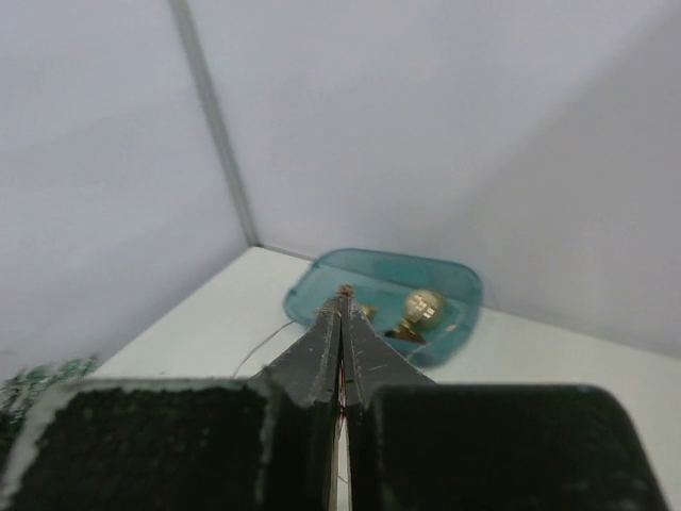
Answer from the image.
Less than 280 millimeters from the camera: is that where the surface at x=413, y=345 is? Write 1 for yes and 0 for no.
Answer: 0
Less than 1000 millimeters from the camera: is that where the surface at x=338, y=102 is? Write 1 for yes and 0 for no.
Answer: 1
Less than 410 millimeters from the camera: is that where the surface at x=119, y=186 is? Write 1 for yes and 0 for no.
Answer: 0
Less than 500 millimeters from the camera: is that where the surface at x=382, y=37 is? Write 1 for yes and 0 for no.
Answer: 0
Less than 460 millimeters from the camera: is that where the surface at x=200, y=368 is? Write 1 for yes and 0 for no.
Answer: 0
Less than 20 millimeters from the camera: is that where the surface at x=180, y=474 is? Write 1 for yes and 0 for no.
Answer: 0
